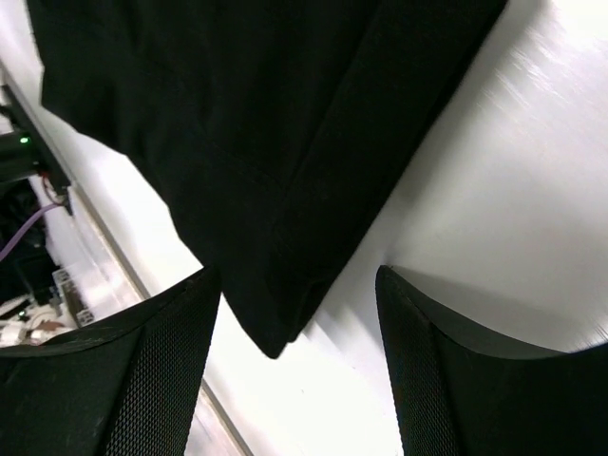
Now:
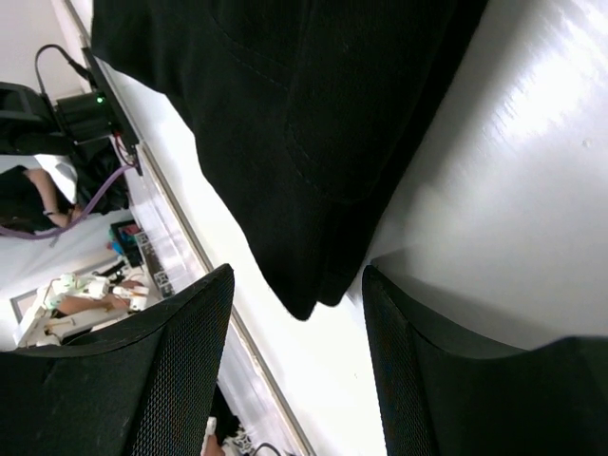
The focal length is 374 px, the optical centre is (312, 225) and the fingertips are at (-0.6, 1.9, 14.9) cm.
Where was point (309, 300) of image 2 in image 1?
[282, 338]
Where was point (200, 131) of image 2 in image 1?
[176, 199]
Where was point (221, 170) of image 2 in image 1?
[199, 237]
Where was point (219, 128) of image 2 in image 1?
[196, 200]
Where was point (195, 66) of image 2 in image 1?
[167, 143]
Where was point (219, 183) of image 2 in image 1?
[197, 248]
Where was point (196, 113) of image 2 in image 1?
[166, 181]
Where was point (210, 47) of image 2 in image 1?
[185, 134]
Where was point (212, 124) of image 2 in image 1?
[188, 196]
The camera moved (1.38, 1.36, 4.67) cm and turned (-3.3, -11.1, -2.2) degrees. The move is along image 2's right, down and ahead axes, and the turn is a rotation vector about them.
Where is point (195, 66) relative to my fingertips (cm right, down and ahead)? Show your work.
Same point in image 1: (167, 143)
Lens distortion: small
With the camera's turn undone = (167, 143) rotated by (3.3, 11.1, 2.2) degrees = (247, 121)
Shift in y = 121 − 66 = 55 px
Pixels from centre = 121 − 225 = -104 px
Depth = (focal length × move down − pixels from centre × move ahead) / shift = (374 × 1.36 − (-104) × 4.67) / 55 = (508.64 − (-485.68)) / 55 = 994.32 / 55 = 18.1 cm
Right of the camera = (x − centre x) × depth / focal length = (195 − 312) × 18.1 / 374 = -5.7 cm
Down from the camera = (y − centre y) × depth / focal length = (66 − 225) × 18.1 / 374 = -7.7 cm
From the fingertips = (right, down, depth) − fingertips = (-5.7, -7.7, 18.1) − (-0.6, 1.9, 14.9) = (-5.1, -9.6, 3.2) cm
Between the fingers? no
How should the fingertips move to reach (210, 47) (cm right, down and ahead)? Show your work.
Same point in image 1: (185, 134)
Lens distortion: small
With the camera's turn undone = (185, 134) rotated by (3.3, 11.1, 2.2) degrees = (264, 112)
Shift in y = 112 − 47 = 65 px
Pixels from centre = 112 − 225 = -113 px
Depth = (focal length × move down − pixels from centre × move ahead) / shift = (374 × 1.36 − (-113) × 4.67) / 65 = (508.64 − (-527.71)) / 65 = 1036.35 / 65 = 15.9 cm
Right of the camera = (x − centre x) × depth / focal length = (210 − 312) × 15.9 / 374 = -4.3 cm
Down from the camera = (y − centre y) × depth / focal length = (47 − 225) × 15.9 / 374 = -7.6 cm
From the fingertips = (right, down, depth) − fingertips = (-4.3, -7.6, 15.9) − (-0.6, 1.9, 14.9) = (-3.7, -9.5, 1.0) cm
Between the fingers? no
